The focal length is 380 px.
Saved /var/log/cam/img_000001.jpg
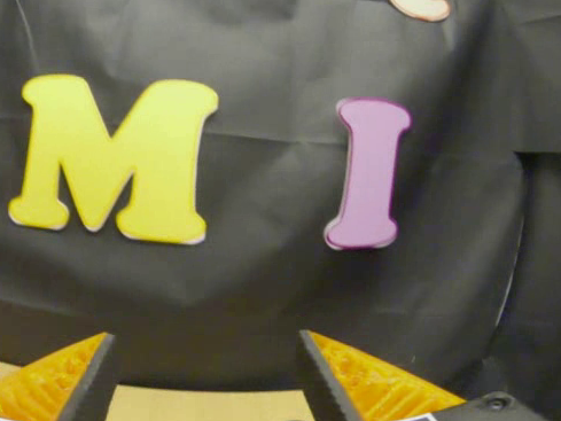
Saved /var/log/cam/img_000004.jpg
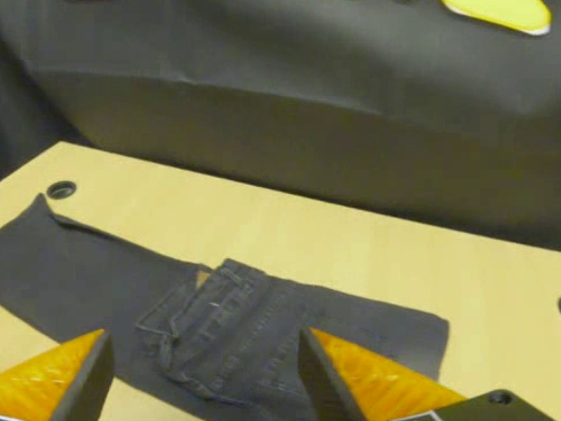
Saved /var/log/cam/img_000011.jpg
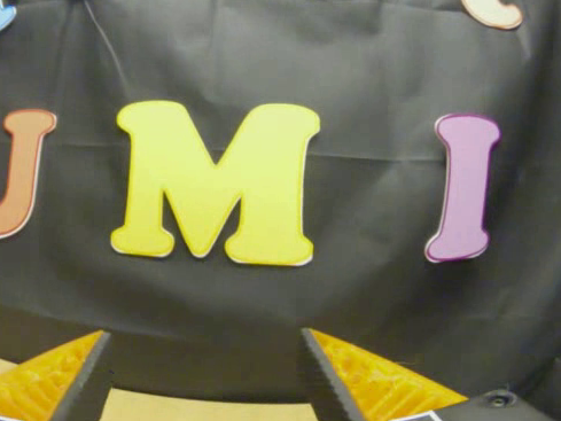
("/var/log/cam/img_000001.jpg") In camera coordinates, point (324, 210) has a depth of 0.646 m.
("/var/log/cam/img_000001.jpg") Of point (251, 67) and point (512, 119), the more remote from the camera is point (512, 119).
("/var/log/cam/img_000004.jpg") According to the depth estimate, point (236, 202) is 0.555 m from the camera.
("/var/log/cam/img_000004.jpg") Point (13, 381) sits 0.084 m from the camera.
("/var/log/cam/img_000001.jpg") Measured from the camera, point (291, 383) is 0.682 m away.
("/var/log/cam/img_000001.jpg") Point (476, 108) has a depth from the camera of 0.752 m.
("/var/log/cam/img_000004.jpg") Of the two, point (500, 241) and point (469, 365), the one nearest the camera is point (469, 365).
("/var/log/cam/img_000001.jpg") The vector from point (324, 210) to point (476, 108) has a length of 0.484 m.
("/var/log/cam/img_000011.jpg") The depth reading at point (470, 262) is 0.518 m.
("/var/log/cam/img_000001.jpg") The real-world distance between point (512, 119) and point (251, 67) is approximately 0.670 m.
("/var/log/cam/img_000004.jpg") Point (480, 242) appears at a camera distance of 0.535 m.
